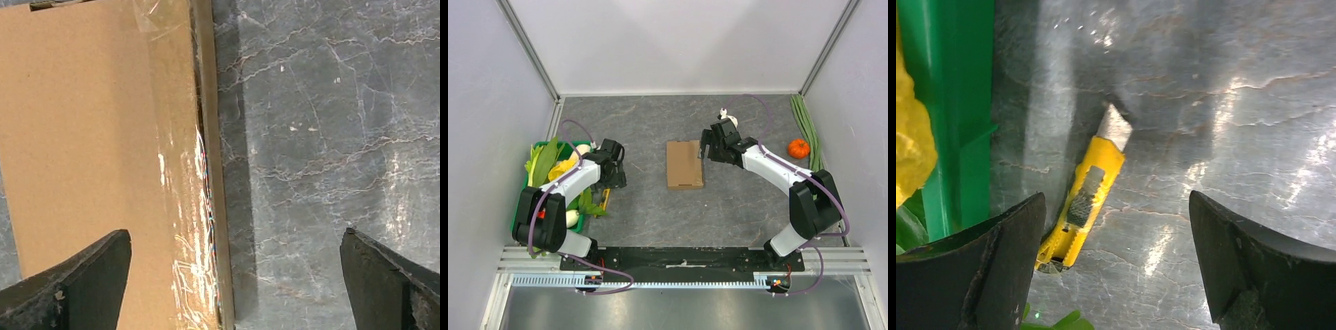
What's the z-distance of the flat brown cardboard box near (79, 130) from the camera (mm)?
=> 223
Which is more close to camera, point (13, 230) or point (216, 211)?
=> point (216, 211)
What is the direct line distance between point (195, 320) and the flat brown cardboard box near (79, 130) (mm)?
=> 123
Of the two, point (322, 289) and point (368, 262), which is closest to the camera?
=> point (368, 262)
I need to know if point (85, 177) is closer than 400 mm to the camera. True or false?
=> true
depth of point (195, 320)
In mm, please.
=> 218
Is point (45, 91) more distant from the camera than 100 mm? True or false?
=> true
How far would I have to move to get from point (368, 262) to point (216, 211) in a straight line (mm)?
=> 111
